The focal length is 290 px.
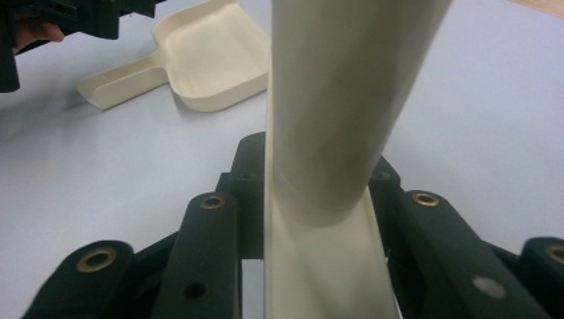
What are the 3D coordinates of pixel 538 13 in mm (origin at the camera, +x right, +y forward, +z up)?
(214, 241, 122)

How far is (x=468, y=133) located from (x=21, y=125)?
37.6 cm

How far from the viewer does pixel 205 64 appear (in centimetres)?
28.0

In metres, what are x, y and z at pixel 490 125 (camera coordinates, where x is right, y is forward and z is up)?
(0.131, 0.180, 0.021)

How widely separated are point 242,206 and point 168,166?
0.475 ft

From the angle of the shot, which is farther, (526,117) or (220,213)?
(526,117)

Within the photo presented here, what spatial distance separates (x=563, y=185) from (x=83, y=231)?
279 mm

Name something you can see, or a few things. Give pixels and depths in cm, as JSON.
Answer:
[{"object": "cream brush handle", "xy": [333, 133], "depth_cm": 5.9}]

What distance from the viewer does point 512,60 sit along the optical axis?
0.695ft

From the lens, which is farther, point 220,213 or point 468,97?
point 468,97

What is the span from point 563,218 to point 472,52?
142 millimetres

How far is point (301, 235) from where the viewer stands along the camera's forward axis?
7.5 centimetres

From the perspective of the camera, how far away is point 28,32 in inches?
8.93

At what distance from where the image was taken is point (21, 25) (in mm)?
221

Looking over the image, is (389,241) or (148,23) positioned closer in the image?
(389,241)

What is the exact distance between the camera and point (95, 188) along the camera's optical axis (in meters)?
0.207

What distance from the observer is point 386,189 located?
0.084m

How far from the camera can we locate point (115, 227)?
18.2 centimetres
